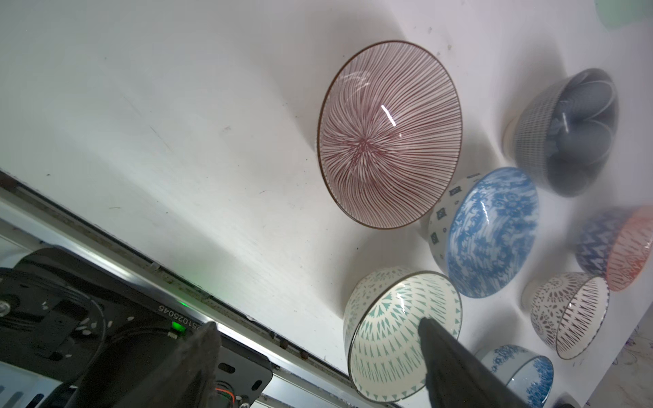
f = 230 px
Do you know how far the fingertips are from the blue damask bowl at (497, 214) in inches?
Answer: I estimate 9.7 inches.
How far in front of the tool tip does the green lattice bowl at (400, 295) sit along the approach axis, ignoring sideways offset in inches?
Answer: Close to 4.5 inches.
Horizontally speaking, is the green lattice bowl at (400, 295) right of the tool tip?
Answer: Yes
